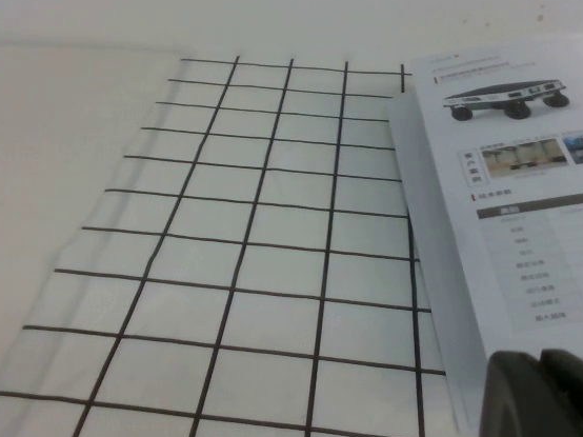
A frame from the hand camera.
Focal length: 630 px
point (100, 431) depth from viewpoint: 28.5 cm.
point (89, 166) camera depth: 45.1 cm.
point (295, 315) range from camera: 34.0 cm.
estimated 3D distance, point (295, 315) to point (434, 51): 34.2 cm.
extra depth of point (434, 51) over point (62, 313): 24.1 cm.
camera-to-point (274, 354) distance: 31.8 cm.
